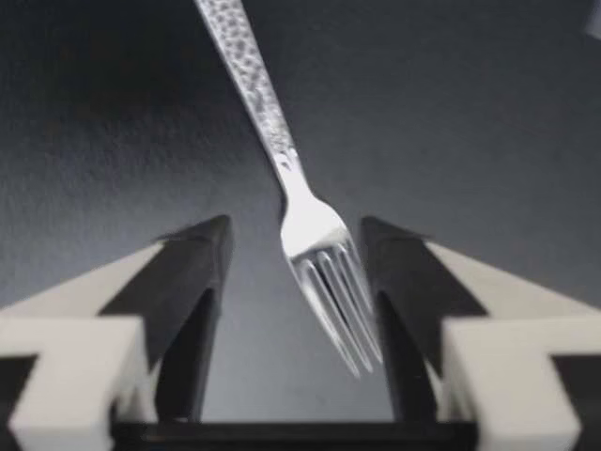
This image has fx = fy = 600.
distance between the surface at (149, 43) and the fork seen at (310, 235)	9.0 cm
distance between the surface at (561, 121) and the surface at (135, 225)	17.7 cm
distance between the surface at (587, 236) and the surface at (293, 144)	15.4 cm
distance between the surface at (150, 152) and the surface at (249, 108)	3.6 cm
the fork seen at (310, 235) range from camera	23.0 cm
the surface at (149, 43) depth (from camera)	18.7 cm
